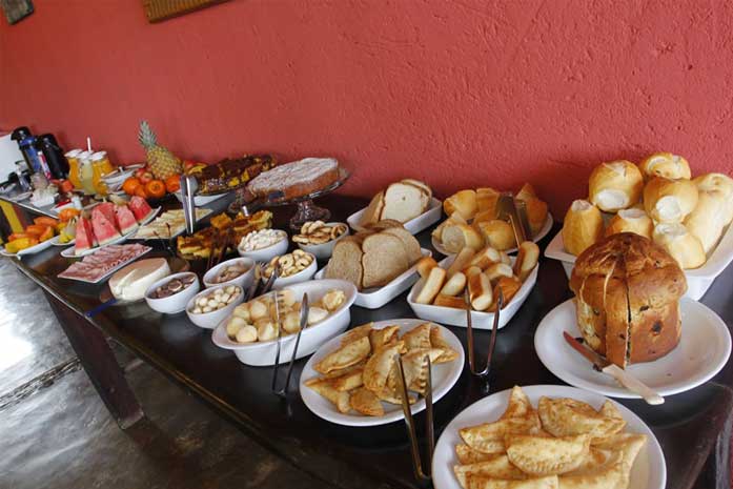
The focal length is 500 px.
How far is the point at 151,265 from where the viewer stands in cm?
139

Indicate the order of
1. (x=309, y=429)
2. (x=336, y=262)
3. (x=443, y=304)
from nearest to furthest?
(x=309, y=429), (x=443, y=304), (x=336, y=262)

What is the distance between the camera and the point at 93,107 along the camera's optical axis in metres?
3.16

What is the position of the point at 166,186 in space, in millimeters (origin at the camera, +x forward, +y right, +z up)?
(2193, -870, 252)

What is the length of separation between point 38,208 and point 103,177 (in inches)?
15.6

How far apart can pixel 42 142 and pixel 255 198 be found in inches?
99.4

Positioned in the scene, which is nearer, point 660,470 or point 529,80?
point 660,470

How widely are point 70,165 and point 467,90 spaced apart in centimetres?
252

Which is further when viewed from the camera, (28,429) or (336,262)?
(28,429)

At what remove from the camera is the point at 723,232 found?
2.83 feet

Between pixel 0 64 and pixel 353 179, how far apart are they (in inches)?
153

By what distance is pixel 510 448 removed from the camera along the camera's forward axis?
57 centimetres

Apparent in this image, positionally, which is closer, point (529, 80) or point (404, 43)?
point (529, 80)

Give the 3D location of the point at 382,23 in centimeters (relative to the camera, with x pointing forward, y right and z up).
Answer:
(133, 4, 59)

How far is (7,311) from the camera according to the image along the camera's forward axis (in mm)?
3725

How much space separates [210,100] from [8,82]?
2980mm

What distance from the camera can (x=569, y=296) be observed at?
0.94m

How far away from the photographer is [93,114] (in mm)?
3205

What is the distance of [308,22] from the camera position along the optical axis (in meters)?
1.54

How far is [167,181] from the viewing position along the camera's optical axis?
86.7 inches

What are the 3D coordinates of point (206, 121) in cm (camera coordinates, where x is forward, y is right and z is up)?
(226, -72, 55)

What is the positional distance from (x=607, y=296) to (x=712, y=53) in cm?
52

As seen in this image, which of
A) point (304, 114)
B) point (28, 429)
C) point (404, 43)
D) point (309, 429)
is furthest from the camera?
point (28, 429)
